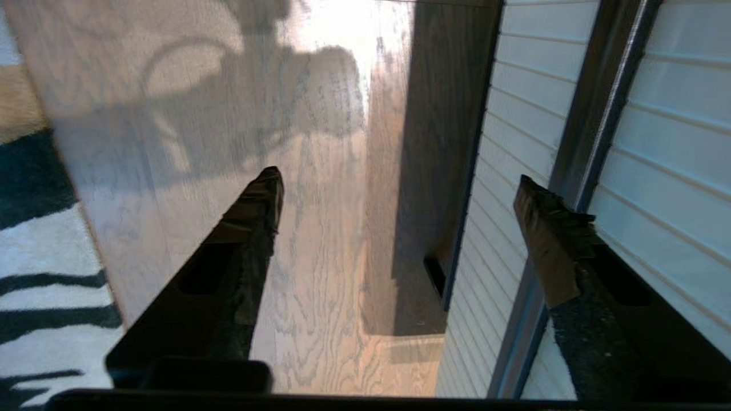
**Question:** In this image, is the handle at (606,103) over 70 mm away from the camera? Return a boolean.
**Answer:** true

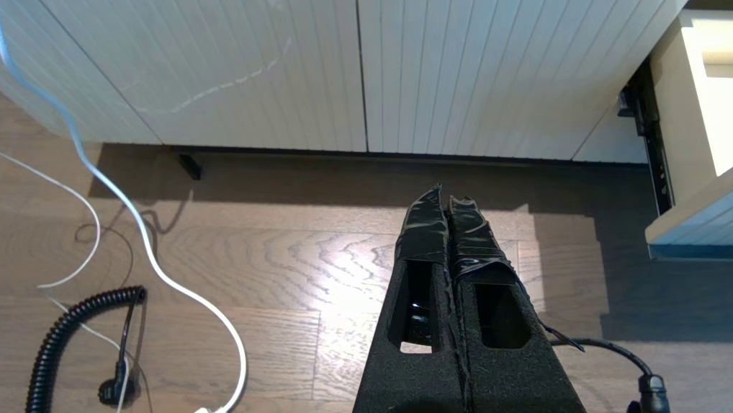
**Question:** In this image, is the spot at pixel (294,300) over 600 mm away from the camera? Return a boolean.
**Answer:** true

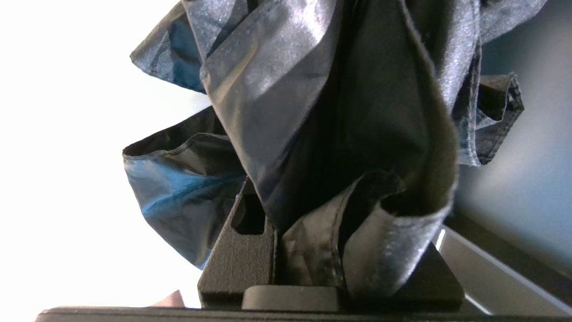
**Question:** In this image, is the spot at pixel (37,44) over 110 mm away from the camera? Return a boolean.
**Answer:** true

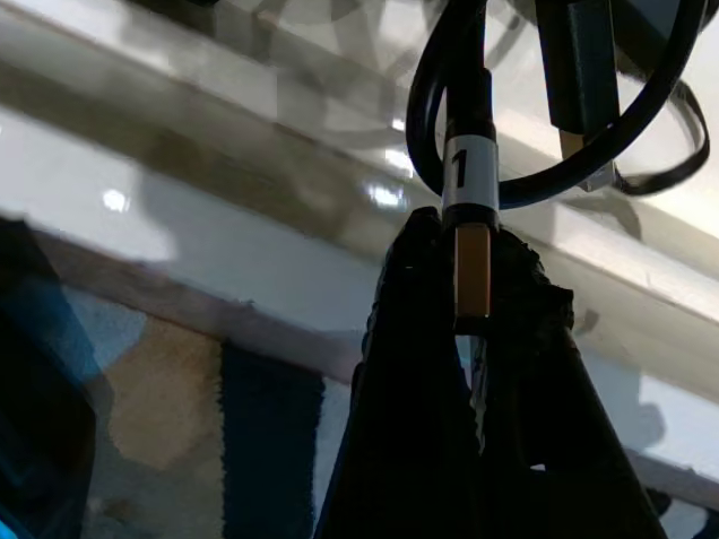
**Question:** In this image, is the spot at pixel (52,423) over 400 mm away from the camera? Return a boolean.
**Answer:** true

